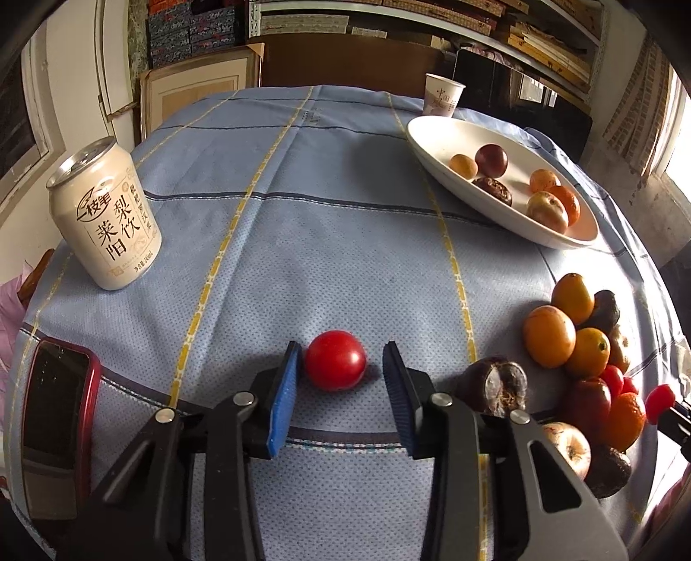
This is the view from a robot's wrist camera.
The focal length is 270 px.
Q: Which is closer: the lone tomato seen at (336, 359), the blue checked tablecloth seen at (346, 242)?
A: the lone tomato
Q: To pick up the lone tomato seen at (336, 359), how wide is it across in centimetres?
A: 2.8 cm
